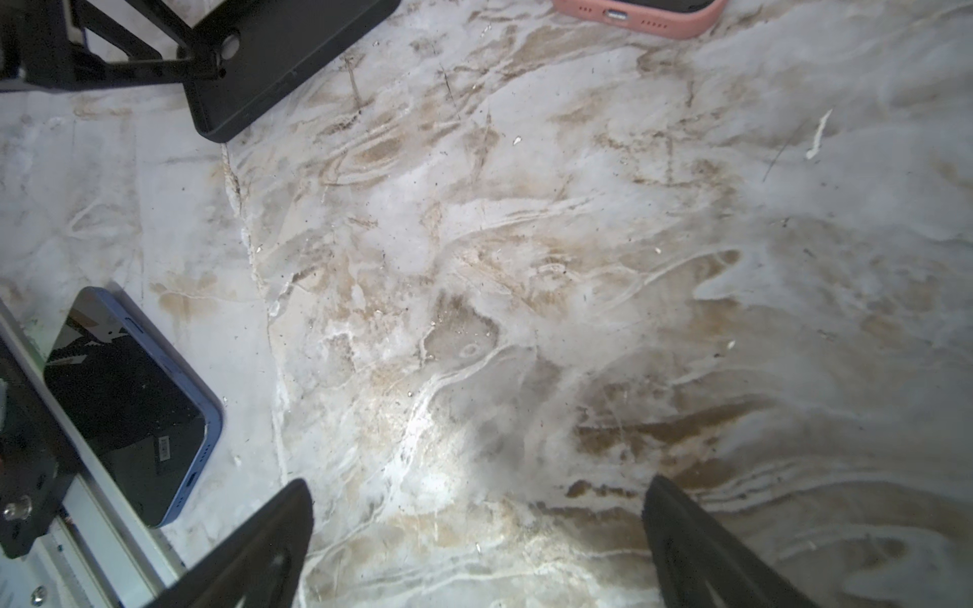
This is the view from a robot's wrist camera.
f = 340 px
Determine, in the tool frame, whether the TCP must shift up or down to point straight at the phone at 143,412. It's down.
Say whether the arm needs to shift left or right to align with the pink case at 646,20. For the pink case at 646,20, it's right.
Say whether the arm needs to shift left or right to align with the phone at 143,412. For the phone at 143,412, it's left.
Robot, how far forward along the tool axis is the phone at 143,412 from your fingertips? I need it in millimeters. Estimated 88 mm.
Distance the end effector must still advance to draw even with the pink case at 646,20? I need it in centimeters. Around 10.9 cm to go.
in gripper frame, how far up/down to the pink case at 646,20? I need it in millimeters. Move the gripper 121 mm up.
